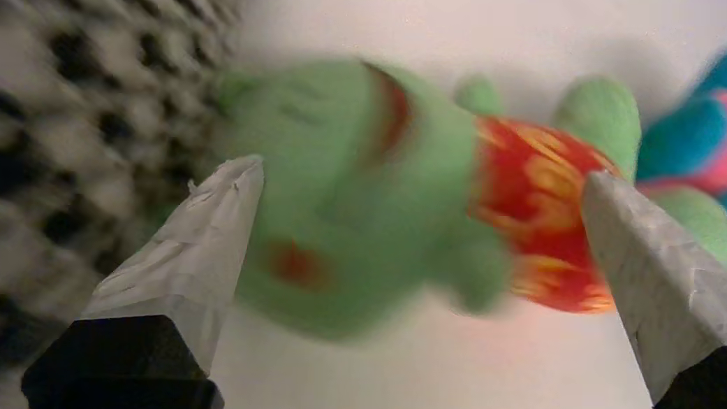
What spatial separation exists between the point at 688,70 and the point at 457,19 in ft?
0.512

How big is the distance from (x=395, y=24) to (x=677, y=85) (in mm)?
182

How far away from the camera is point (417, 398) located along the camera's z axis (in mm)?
172

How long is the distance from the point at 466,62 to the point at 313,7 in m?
0.096

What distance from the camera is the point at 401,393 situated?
17.2 cm

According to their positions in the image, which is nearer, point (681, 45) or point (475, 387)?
point (475, 387)

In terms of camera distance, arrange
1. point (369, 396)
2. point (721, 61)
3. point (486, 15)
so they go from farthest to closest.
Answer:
point (486, 15), point (721, 61), point (369, 396)

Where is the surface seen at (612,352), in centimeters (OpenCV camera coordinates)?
(10.6, 6.3, 18.9)

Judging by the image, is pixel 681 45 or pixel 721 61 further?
pixel 681 45

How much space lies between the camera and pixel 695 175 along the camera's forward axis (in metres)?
0.180

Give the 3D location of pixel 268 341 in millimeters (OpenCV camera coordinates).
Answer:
(-36, 52, 176)

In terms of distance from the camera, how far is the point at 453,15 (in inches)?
10.96

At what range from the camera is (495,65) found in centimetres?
26.2

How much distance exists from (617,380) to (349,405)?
11.1cm

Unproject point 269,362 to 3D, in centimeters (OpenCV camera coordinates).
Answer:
(-3.5, 5.9, 17.2)

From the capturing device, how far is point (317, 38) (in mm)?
254

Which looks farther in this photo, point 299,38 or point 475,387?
point 299,38

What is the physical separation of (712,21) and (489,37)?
183 millimetres

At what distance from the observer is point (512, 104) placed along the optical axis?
0.815 feet

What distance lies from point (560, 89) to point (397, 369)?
186 mm

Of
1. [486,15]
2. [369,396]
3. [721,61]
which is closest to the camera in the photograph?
[369,396]

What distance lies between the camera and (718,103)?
0.598 feet

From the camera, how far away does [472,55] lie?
26.3cm
